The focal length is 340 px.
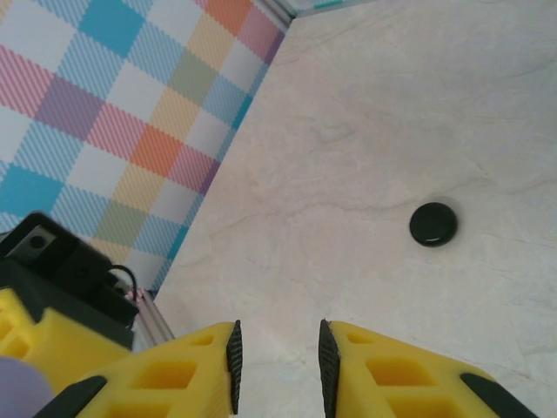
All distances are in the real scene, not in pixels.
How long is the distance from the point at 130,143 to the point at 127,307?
1.959ft

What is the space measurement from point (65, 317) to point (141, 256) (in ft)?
2.334

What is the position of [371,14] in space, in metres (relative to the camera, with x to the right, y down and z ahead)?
(0.164, -0.332, 0.576)

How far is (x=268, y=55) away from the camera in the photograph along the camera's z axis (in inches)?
32.26

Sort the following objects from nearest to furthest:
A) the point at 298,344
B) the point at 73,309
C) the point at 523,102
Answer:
the point at 73,309 < the point at 523,102 < the point at 298,344

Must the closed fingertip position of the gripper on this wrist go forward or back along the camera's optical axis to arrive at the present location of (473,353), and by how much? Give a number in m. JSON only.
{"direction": "forward", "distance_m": 0.216}

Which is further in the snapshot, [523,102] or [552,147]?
[523,102]

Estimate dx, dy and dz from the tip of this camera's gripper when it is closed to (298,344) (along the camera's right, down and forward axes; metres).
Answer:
(0.031, 0.140, 0.353)

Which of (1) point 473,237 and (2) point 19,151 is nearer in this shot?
(1) point 473,237

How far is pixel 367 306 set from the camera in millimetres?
398

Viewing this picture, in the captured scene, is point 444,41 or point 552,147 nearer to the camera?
point 552,147

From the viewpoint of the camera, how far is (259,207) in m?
0.606

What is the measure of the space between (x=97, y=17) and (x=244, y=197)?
41.2 cm

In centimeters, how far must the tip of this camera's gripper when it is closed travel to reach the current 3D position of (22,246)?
12.3

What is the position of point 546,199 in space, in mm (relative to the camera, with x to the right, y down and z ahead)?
(249, -10, 311)

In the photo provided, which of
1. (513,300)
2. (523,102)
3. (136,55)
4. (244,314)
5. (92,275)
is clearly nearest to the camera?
(92,275)

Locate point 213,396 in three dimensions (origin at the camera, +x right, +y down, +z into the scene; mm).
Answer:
(-11, 33, 61)

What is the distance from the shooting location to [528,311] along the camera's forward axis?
0.292 meters

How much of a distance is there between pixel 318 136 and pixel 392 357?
20.38 inches

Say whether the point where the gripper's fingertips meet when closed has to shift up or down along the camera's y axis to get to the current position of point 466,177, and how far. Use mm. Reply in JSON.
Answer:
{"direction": "up", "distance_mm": 71}

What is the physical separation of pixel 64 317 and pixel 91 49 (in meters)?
0.651

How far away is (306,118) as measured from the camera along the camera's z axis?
1.967ft

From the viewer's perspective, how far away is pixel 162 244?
0.799 meters

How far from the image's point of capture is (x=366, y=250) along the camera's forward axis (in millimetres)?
425

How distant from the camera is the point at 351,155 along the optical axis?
0.497m

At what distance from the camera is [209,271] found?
2.123ft

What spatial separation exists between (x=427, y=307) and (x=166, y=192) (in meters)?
0.596
